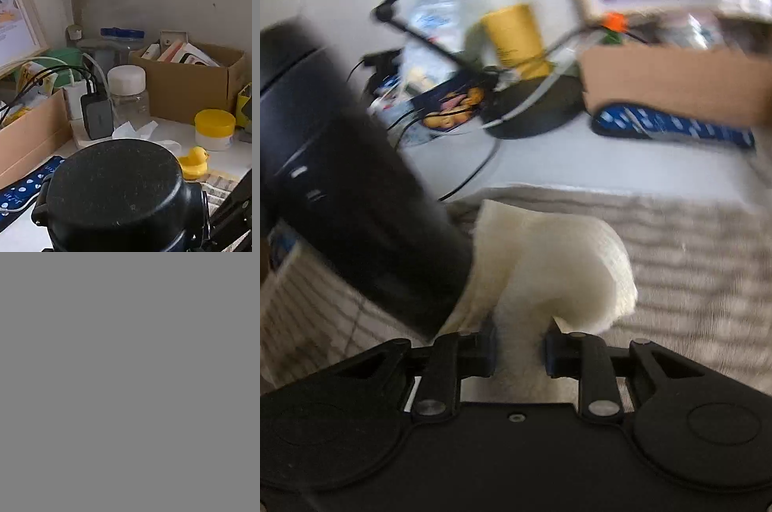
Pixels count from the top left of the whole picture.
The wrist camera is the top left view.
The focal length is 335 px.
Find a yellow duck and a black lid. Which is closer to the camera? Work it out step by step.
Yellow duck: at (195, 161), depth: about 45.6 cm
Black lid: at (121, 199), depth: about 10.4 cm
Compare the depths: 10.4 < 45.6
Closer: black lid
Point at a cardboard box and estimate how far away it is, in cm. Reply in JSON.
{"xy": [1, 168], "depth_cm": 46.1}
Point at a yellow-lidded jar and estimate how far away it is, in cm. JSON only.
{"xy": [215, 130], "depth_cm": 50.8}
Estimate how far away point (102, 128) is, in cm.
51.4
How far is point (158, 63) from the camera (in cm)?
55.1
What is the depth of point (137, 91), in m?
0.56
